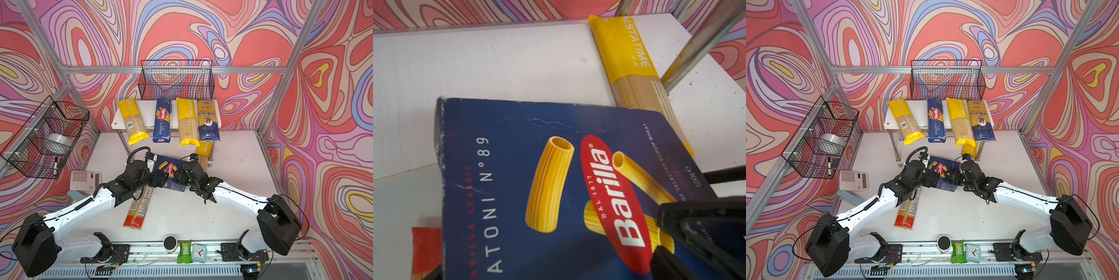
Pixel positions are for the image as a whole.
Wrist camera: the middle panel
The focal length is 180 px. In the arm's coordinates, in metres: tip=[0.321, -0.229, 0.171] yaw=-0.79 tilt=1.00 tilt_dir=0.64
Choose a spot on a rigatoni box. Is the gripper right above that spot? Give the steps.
Rigatoni box: pixel (522, 178)
Spot straight below the gripper: (557, 260)
Gap right in the image: about -0.021 m
Gap up in the image: about 0.038 m
Image right, in the arm's axes = (cos(yaw), sin(yaw)) = (cos(-0.79), sin(-0.79)) = (0.704, -0.710)
Image up, in the arm's axes = (-sin(yaw), cos(yaw)) = (0.710, 0.704)
Move = gap right * image right + gap up * image up = -0.021 * (0.704, -0.710) + 0.038 * (0.710, 0.704) = (0.012, 0.042) m
Goal = tip + move = (0.321, -0.229) + (0.012, 0.042) = (0.333, -0.187) m
Distance to move = sqrt(0.012^2 + 0.042^2) = 0.044 m
Lined up (within 0.02 m)? 0.044 >= 0.02, so no
